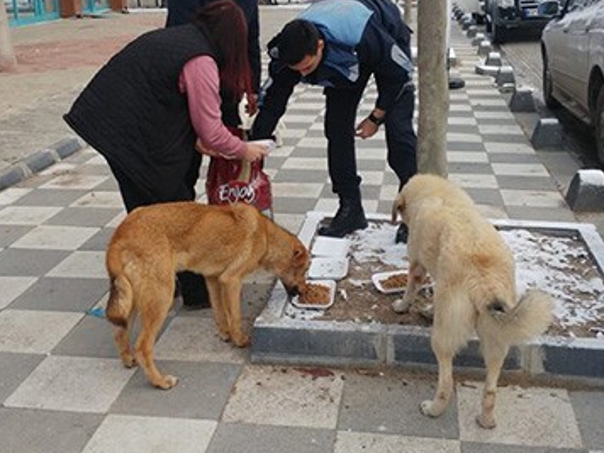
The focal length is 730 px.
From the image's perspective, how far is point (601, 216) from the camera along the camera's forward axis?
5312 millimetres

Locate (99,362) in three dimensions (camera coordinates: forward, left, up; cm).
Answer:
(349, 98, -65)

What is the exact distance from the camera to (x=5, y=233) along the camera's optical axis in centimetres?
530

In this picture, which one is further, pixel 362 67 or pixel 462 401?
pixel 362 67

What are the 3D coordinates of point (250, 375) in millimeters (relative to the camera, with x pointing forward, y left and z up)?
(3333, 238, -684)

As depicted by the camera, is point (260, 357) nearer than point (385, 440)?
No

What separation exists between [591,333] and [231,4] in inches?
90.4

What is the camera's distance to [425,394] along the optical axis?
315 centimetres

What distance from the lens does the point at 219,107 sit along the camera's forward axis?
11.6 ft

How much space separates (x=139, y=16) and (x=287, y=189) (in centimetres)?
1957

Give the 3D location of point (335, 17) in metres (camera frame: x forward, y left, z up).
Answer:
(3.84, -0.17, 1.11)

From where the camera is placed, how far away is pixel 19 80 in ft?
36.5

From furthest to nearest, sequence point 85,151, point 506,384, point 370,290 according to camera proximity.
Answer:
point 85,151 → point 370,290 → point 506,384

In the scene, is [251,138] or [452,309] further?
[251,138]

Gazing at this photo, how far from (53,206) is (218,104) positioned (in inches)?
116

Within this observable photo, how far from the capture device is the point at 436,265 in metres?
2.95

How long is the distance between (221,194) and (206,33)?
3.12 feet

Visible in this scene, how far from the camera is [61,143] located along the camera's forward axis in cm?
751

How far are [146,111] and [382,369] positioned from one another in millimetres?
1637

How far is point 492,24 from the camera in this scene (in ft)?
57.2

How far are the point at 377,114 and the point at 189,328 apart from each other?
5.28 ft

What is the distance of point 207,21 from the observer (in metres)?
3.50

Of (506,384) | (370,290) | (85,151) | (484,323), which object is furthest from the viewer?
(85,151)
